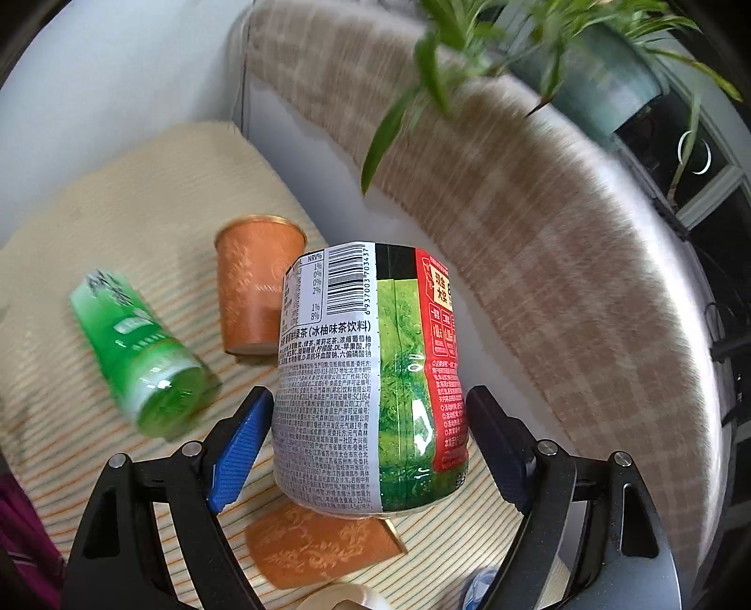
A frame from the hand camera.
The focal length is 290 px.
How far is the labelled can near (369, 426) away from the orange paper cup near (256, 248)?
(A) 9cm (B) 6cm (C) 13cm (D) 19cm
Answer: (C) 13cm
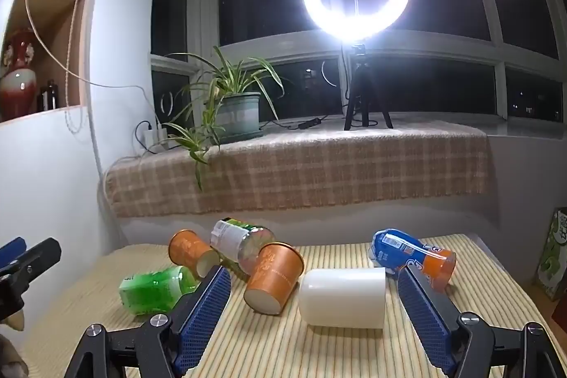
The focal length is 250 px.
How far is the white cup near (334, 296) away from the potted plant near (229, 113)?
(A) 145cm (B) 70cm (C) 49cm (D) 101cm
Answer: (C) 49cm
